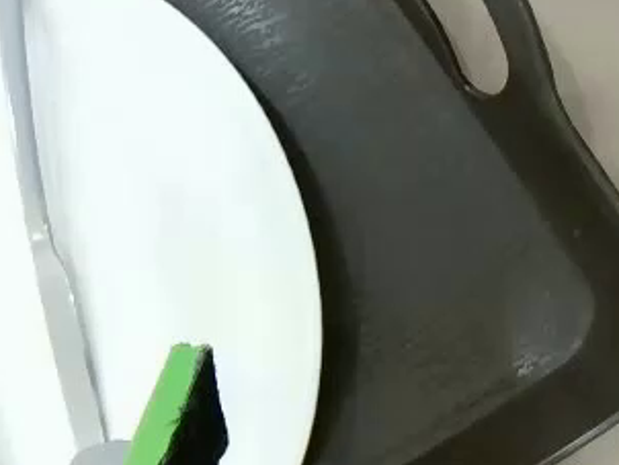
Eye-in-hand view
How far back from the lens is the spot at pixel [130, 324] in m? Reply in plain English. The spot at pixel [130, 324] sits about 0.254 m away.
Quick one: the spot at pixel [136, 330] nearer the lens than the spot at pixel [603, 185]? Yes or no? No.
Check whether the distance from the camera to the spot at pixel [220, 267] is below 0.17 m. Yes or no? No.
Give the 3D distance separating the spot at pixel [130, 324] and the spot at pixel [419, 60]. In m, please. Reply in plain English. Close to 0.134 m.
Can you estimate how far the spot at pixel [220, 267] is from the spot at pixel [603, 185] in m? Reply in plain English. Straight line: 0.121 m.
